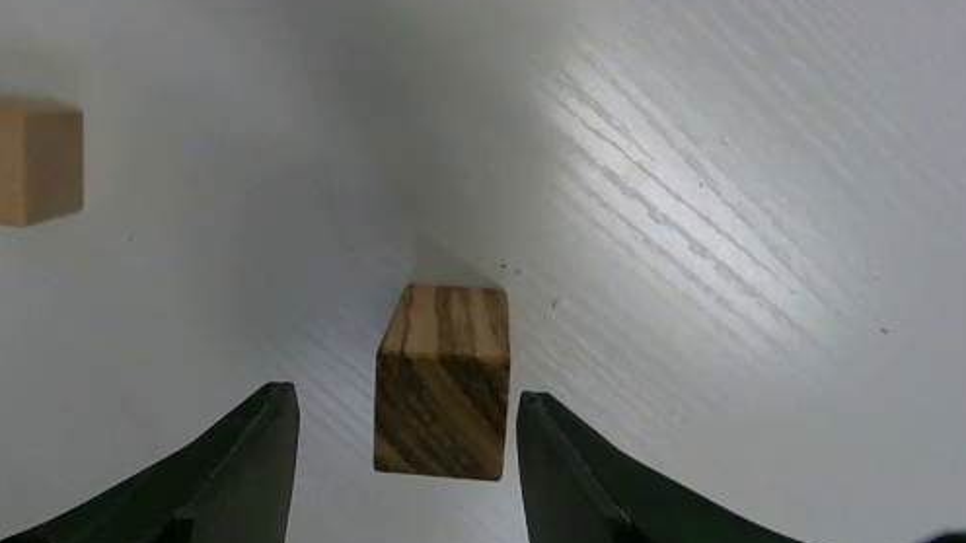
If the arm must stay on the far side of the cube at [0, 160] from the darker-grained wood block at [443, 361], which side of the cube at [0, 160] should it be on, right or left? left
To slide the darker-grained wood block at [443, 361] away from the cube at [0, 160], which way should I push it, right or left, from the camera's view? right
